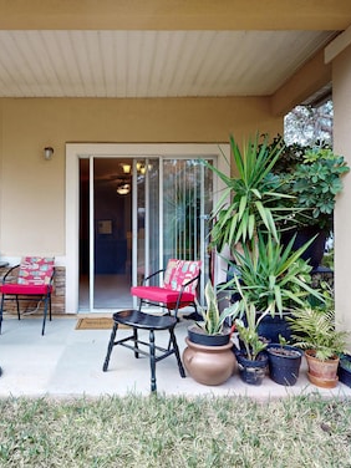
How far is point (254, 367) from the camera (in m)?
2.297
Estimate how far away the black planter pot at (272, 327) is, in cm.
268.0
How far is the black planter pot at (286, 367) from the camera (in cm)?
228.9
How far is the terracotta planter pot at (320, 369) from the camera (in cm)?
224.2
